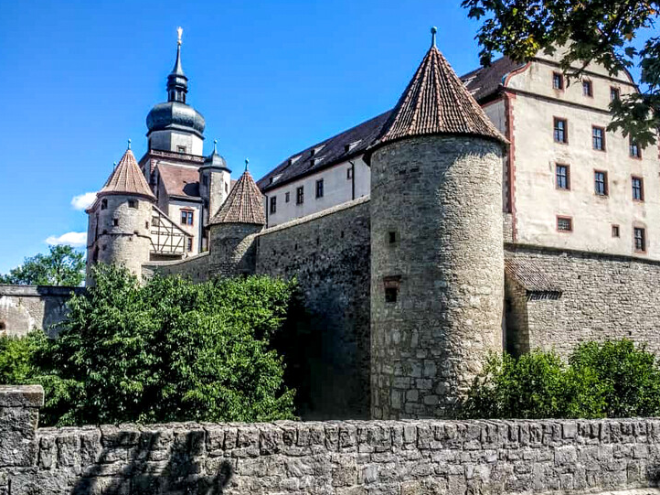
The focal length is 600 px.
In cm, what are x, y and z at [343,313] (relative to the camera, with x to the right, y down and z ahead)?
(41, 207, 1872)

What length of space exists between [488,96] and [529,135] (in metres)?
2.25

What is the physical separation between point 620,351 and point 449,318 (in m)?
4.88

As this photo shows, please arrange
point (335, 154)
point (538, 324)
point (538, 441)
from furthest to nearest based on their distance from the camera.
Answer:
1. point (335, 154)
2. point (538, 324)
3. point (538, 441)

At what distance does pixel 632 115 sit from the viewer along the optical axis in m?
6.95

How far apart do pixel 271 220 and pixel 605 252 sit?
24.4 meters

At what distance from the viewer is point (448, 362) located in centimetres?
1364

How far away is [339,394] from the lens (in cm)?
1845

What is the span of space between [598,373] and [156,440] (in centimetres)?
1220

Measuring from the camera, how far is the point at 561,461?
7.89 metres

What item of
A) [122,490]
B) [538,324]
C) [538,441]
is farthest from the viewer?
[538,324]

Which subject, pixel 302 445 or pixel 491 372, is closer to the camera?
pixel 302 445

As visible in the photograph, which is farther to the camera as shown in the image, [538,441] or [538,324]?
[538,324]

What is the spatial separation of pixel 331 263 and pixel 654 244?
54.4ft

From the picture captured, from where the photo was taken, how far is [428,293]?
557 inches

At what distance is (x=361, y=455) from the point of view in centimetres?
676

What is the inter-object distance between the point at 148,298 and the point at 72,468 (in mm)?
11183

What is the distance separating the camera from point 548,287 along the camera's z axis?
1674cm

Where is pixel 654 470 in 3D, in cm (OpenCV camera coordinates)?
(467, 322, 866)

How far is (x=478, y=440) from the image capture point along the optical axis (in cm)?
740

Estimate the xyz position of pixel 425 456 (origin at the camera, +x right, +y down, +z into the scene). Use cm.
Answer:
(114, 248, 709)

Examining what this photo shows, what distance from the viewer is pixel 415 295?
14.3m

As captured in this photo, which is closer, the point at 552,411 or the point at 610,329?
the point at 552,411
